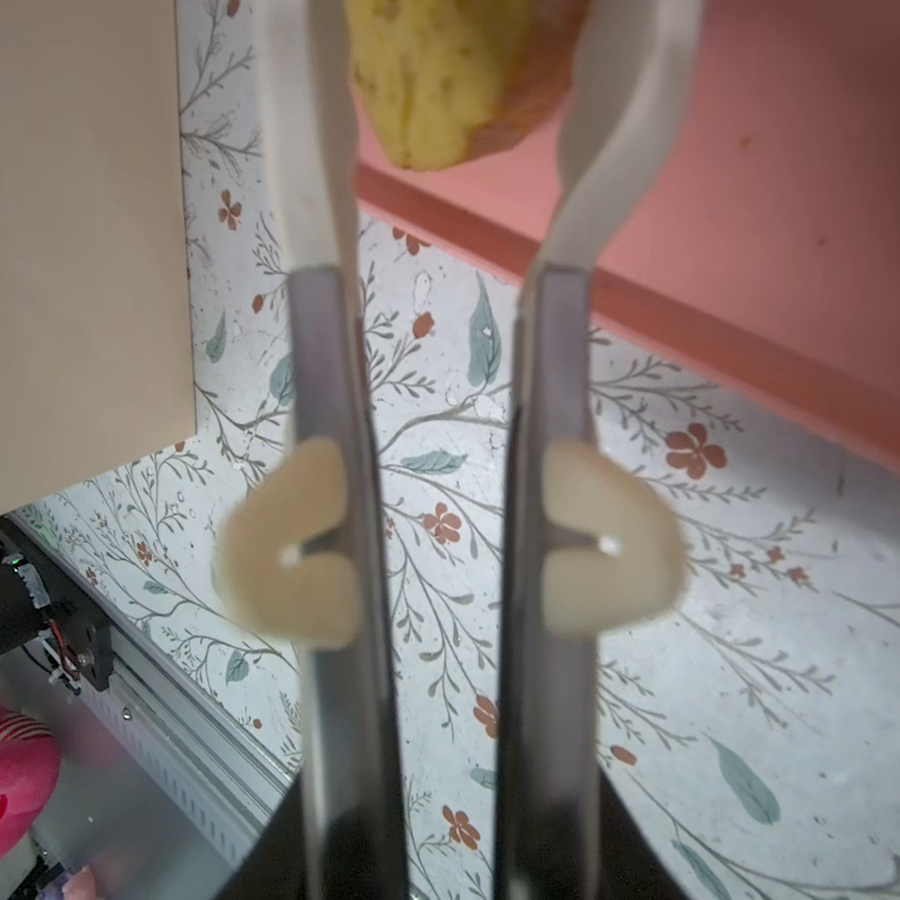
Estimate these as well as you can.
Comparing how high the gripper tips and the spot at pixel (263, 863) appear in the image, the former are higher.
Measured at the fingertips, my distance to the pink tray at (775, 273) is 11.4 centimetres.
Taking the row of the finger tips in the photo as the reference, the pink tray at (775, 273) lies above it.
